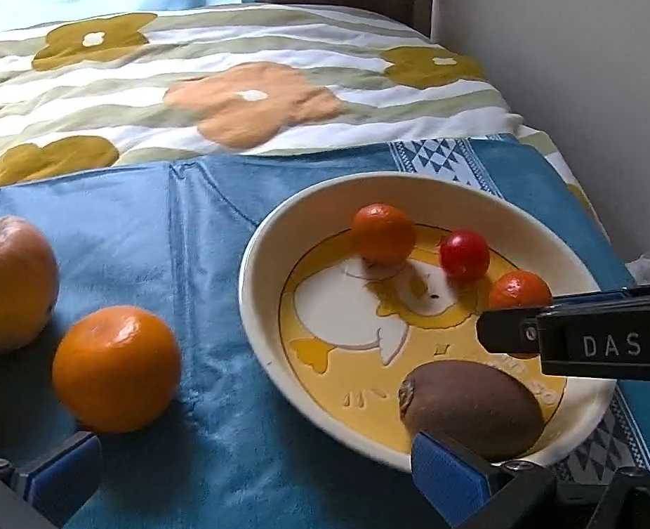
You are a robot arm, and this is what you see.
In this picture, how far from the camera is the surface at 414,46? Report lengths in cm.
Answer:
I'd estimate 111 cm.
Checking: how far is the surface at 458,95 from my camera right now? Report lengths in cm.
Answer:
Maybe 90 cm.
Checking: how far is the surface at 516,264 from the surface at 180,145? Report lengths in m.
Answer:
Looks like 0.56 m.
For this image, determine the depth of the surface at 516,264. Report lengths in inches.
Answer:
13 in.
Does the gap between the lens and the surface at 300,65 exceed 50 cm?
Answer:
yes
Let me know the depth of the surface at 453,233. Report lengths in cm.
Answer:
The depth is 34 cm.
